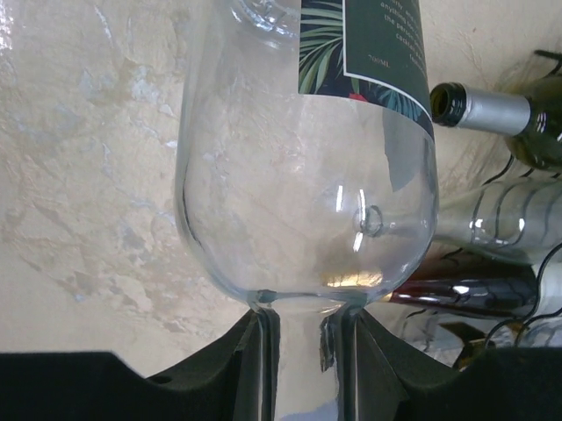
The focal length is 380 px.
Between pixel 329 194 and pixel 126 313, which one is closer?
pixel 329 194

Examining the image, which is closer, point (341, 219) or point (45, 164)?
point (341, 219)

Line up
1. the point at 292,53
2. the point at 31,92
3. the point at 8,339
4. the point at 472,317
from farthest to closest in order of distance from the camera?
the point at 472,317, the point at 8,339, the point at 31,92, the point at 292,53

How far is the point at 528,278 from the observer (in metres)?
0.367

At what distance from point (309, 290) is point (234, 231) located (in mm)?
27

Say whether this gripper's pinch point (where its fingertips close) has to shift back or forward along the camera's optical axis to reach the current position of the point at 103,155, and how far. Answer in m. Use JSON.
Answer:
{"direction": "forward", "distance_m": 0.127}

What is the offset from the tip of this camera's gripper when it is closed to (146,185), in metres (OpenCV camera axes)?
(-0.110, -0.056, 0.146)

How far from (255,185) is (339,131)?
0.027 metres

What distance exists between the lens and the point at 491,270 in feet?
1.212

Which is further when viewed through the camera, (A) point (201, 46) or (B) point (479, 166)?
(B) point (479, 166)

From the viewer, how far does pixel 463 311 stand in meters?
0.371

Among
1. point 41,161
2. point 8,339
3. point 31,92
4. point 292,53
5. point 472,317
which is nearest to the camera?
point 292,53

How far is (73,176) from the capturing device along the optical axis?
27.7cm

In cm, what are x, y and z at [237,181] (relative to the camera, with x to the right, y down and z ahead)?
(-1.2, -0.8, 10.7)

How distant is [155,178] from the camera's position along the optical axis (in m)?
0.290

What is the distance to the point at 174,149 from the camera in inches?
11.00

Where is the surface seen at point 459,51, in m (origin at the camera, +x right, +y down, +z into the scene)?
(0.136, -0.122, 0.280)

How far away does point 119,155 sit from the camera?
275mm

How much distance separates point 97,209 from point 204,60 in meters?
0.211

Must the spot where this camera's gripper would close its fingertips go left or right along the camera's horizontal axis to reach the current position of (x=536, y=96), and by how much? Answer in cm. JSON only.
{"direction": "right", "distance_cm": 17.4}

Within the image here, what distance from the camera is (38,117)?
25.1 centimetres

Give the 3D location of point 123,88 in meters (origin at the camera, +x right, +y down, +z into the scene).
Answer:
(-0.099, -0.077, 0.250)

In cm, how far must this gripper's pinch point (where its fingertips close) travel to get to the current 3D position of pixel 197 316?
26.4

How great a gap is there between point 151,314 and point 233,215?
0.978 ft

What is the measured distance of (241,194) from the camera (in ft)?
0.350

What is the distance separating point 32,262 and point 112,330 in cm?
9.9

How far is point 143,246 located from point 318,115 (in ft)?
0.848
